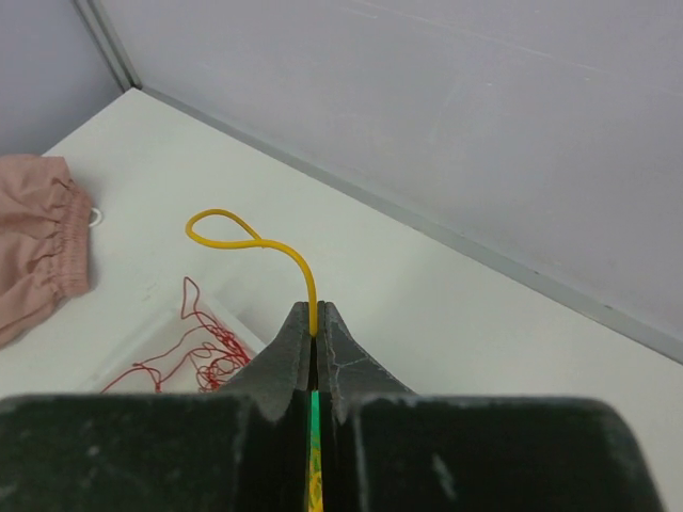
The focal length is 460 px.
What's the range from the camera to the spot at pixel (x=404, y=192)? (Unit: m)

Approximately 0.568m.

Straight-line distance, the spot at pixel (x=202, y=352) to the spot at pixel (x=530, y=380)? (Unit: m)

Approximately 0.334m.

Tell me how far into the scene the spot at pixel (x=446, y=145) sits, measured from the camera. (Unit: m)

Approximately 0.473m.

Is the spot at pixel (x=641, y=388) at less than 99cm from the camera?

Yes.

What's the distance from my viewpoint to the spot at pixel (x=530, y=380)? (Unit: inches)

Approximately 17.9in.

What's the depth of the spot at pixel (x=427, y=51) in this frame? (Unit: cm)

Approximately 40.5cm.

